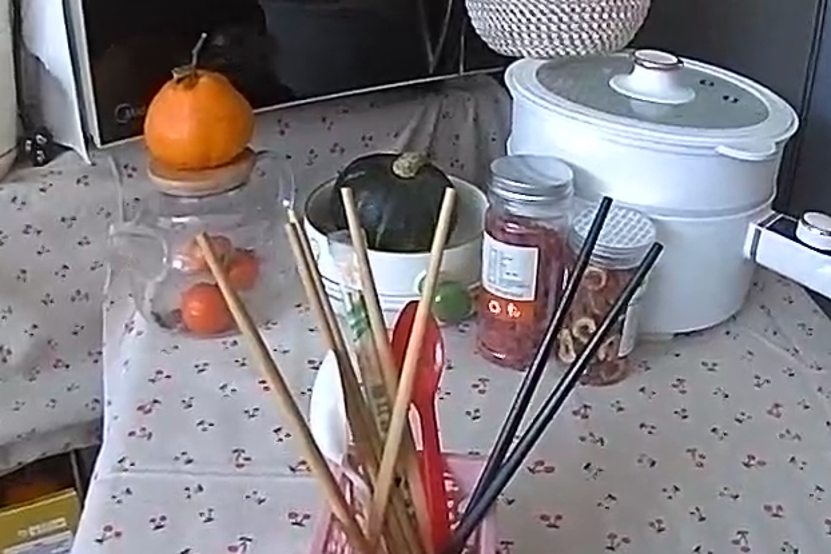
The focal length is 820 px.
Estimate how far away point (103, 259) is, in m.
0.730
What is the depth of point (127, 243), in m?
0.575
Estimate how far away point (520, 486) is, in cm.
50.4
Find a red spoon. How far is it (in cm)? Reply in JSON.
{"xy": [428, 370], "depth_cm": 37.8}
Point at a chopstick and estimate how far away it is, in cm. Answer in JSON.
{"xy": [354, 545], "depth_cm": 36.1}
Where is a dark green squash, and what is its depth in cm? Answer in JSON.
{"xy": [398, 195], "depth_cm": 60.5}
